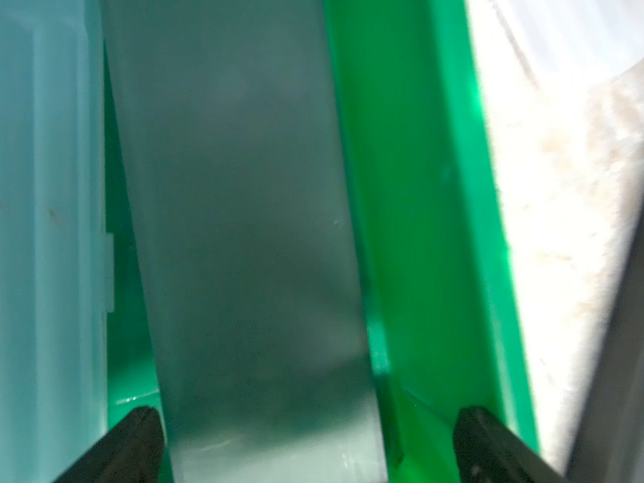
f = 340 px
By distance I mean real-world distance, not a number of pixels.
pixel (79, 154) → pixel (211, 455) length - 9 cm
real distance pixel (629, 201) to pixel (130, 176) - 25 cm
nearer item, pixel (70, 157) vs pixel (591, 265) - pixel (70, 157)
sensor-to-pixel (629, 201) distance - 19 cm
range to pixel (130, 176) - 9 cm
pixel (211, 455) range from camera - 10 cm
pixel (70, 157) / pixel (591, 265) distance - 24 cm
